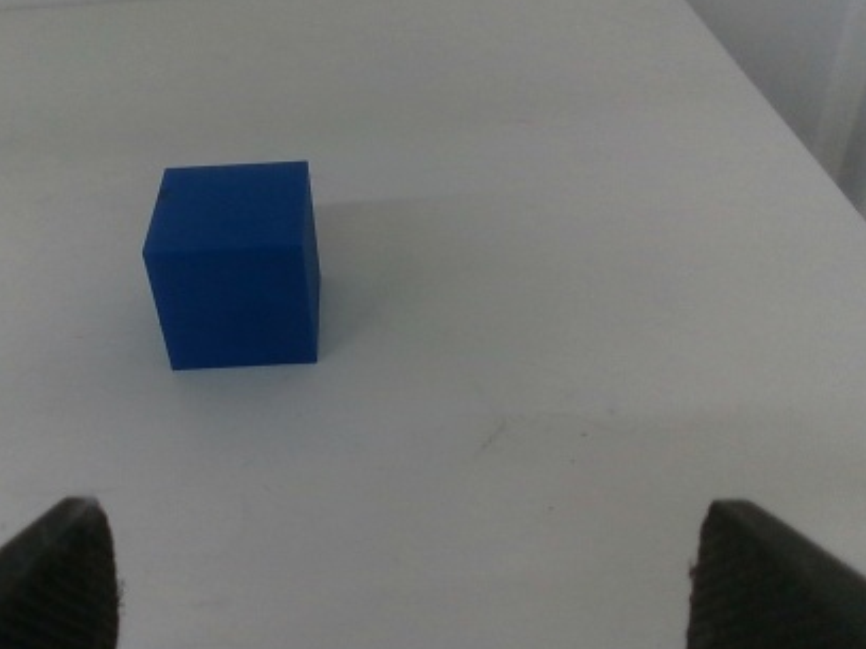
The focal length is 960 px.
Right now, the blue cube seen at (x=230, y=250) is 19cm from the gripper tips.
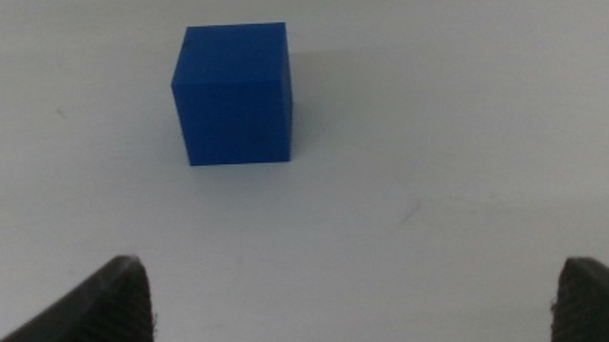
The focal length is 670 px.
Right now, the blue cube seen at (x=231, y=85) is 19cm from the gripper tips.
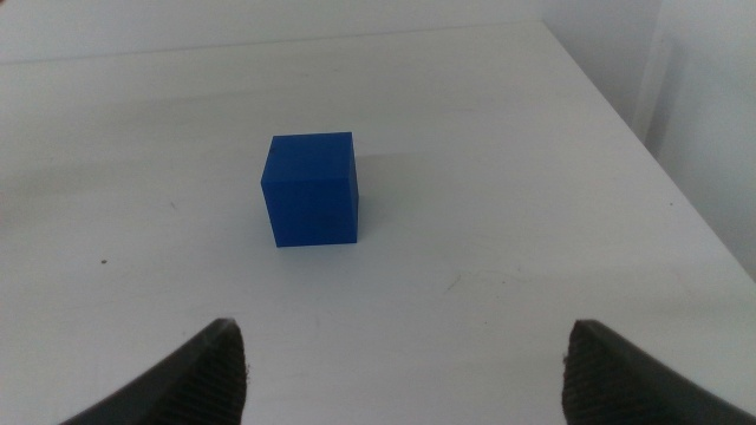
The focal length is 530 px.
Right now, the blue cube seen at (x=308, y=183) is 19cm from the gripper tips.
